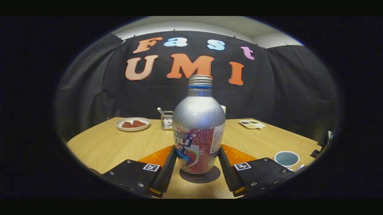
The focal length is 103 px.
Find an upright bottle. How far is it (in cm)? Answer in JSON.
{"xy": [198, 131], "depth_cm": 9.6}
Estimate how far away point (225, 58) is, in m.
0.67
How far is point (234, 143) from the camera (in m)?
0.32
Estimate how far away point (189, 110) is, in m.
0.10
